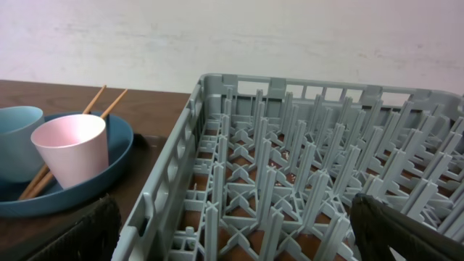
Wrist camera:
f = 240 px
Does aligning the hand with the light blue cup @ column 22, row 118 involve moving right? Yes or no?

No

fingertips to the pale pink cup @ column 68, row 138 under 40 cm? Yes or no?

Yes

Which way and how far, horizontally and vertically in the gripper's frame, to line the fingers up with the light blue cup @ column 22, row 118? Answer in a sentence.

Move 28.1 cm to the left and 4.5 cm down.

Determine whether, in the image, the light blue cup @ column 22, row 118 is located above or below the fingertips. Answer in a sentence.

In the image, the light blue cup @ column 22, row 118 is above the fingertips.

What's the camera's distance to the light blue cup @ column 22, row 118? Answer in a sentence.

It's about 31.3 cm away.

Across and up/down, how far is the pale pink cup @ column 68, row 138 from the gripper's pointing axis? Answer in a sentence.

The alignment correction needed for the pale pink cup @ column 68, row 138 in the end effector's frame is 21.1 cm to the left and 6.6 cm down.

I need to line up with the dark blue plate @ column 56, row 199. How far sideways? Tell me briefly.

Around 18.6 cm to the left.

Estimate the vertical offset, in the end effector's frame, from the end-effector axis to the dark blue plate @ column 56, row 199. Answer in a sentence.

Move the gripper 10.1 cm down.

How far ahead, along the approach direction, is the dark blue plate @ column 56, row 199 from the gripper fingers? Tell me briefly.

Still 12.3 cm.

